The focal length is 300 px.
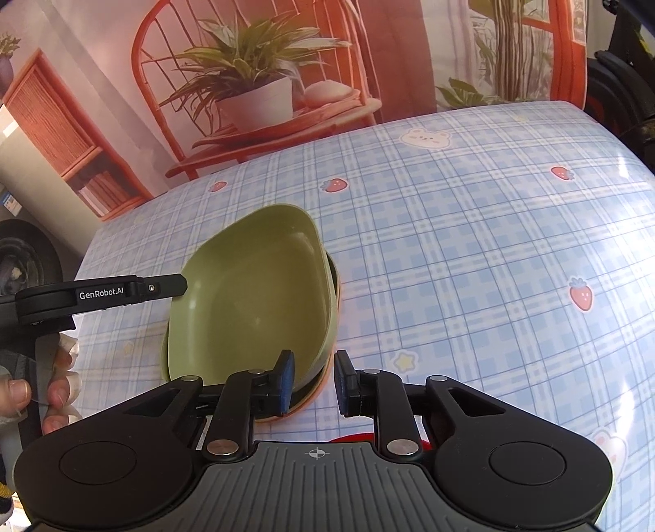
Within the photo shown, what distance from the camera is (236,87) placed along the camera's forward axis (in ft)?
1.459

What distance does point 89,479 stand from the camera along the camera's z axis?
0.037 meters

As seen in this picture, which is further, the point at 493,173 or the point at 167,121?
the point at 167,121

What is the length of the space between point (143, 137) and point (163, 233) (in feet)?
0.947

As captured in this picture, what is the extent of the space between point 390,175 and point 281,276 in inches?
7.38

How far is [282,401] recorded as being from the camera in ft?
0.294

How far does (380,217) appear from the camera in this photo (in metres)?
0.285

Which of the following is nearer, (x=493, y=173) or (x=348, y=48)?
(x=493, y=173)

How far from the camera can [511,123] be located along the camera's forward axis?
1.014 feet

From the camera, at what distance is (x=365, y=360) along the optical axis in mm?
218

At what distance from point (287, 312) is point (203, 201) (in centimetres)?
28.3

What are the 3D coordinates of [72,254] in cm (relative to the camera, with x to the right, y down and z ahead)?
(-116.6, -15.2, 113.3)

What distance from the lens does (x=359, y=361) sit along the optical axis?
0.715 feet

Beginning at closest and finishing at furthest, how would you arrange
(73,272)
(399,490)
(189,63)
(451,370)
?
(399,490) → (451,370) → (189,63) → (73,272)

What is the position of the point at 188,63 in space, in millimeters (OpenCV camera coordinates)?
(-216, -383, 391)

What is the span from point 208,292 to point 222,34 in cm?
44.1

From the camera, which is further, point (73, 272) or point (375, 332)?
point (73, 272)

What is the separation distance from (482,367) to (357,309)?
0.107 metres

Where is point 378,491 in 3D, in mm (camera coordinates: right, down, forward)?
(11, 36, 44)

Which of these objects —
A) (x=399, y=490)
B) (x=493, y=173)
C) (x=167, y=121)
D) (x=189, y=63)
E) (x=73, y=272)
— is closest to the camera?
(x=399, y=490)

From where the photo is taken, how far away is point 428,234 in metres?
0.257

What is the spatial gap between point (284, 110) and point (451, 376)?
510 mm

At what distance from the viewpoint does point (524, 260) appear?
8.38 inches
